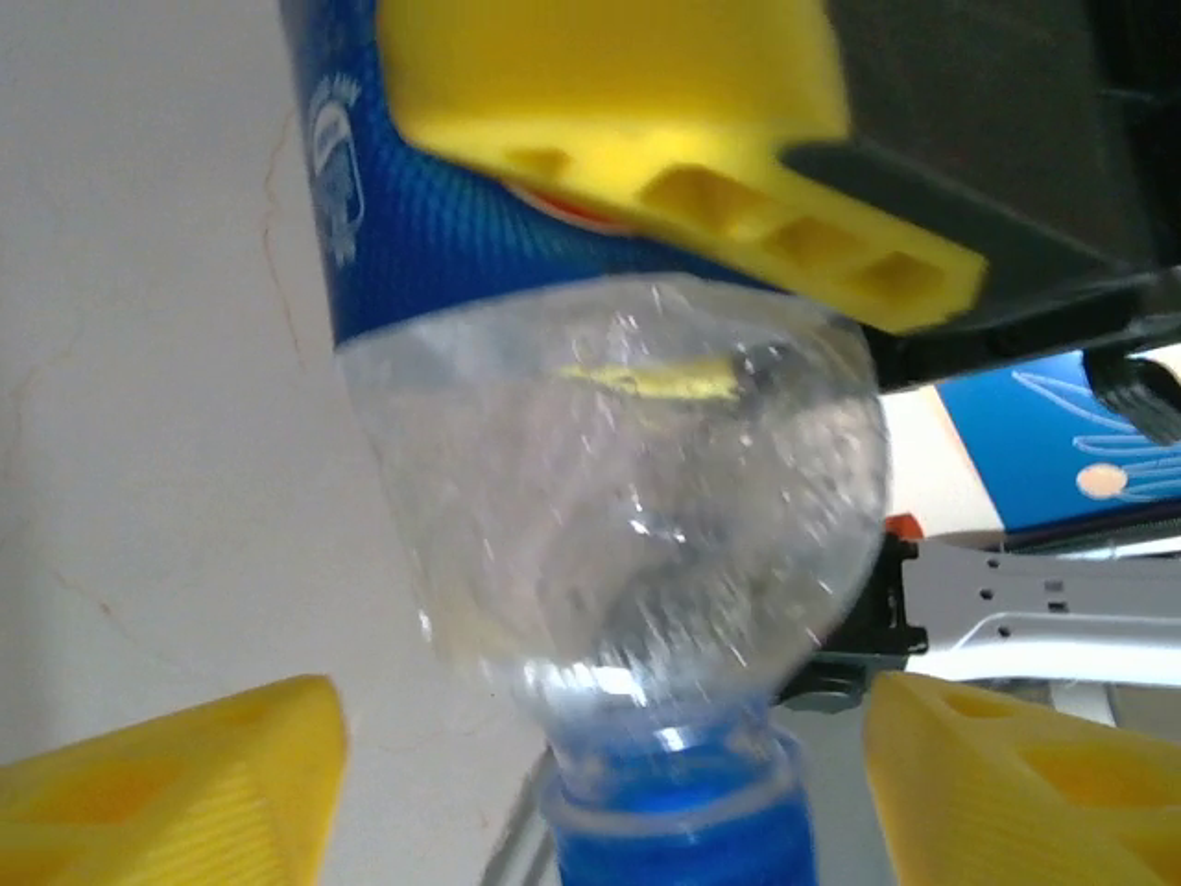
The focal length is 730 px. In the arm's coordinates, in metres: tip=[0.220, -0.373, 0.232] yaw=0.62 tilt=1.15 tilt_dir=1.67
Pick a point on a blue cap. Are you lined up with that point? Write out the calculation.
Blue cap: at (674, 840)
Going straight down, the gripper lands at: (91, 766)
Error right in the image ≈ -0.005 m (measured in the arm's xy plane; from this camera angle, the point appears right of the landing spot)
Error up in the image ≈ -0.015 m
Image right, in the arm's axes = (cos(yaw), sin(yaw)) = (cos(0.62), sin(0.62)) = (0.814, 0.581)
Image up, in the arm's axes = (-sin(yaw), cos(yaw)) = (-0.581, 0.814)
Move = error right · image right + error up · image up = -0.005 · (0.814, 0.581) + (-0.015) · (-0.581, 0.814) = (0.005, -0.015) m
Goal = tip + move = (0.220, -0.373) + (0.005, -0.015) = (0.225, -0.388) m
Length of the move = √(0.005² + (-0.015)²) = 0.016 m
Lined up (within 0.02 m)? 0.016 < 0.02, so yes
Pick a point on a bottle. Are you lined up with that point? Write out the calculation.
Bottle: at (609, 480)
Going straight down, the gripper lands at: (91, 766)
Error right in the image ≈ -0.026 m (measured in the arm's xy plane; from this camera angle, the point appears right of the landing spot)
Error up in the image ≈ 0.017 m
Image right, in the arm's axes = (cos(yaw), sin(yaw)) = (cos(0.62), sin(0.62)) = (0.814, 0.581)
Image up, in the arm's axes = (-sin(yaw), cos(yaw)) = (-0.581, 0.814)
Move = error right · image right + error up · image up = -0.026 · (0.814, 0.581) + 0.017 · (-0.581, 0.814) = (-0.031, -0.001) m
Goal = tip + move = (0.220, -0.373) + (-0.031, -0.001) = (0.189, -0.374) m
Length of the move = √((-0.031)² + (-0.001)²) = 0.031 m
Lined up (within 0.02 m)? 0.031 ≥ 0.02, so no
